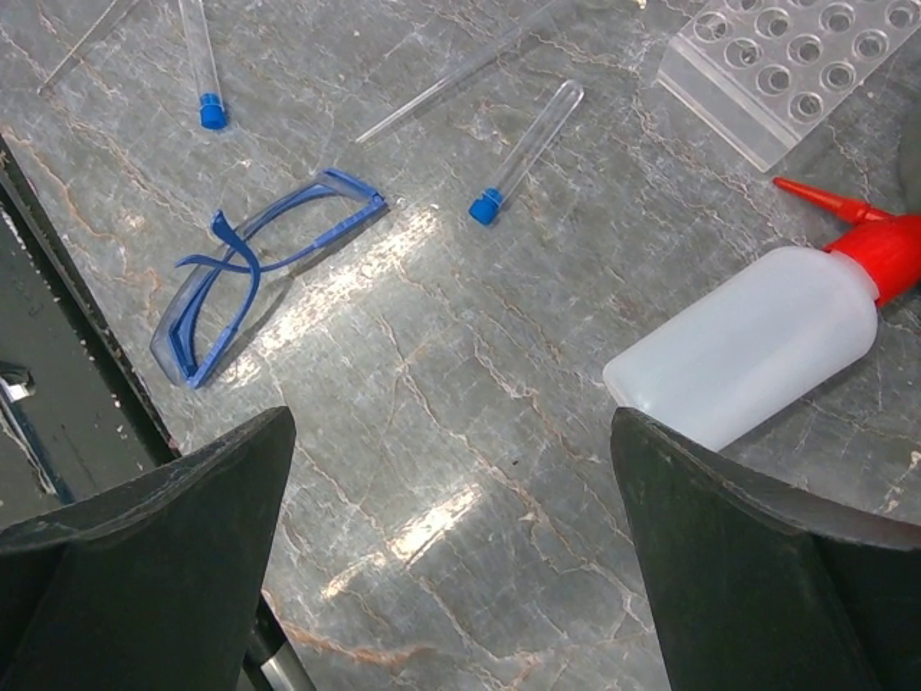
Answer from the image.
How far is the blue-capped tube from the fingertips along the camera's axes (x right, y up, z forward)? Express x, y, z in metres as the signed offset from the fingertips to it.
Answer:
(0.038, 0.125, 0.151)
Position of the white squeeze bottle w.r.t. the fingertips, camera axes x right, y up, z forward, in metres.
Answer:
(0.121, 0.021, 0.085)
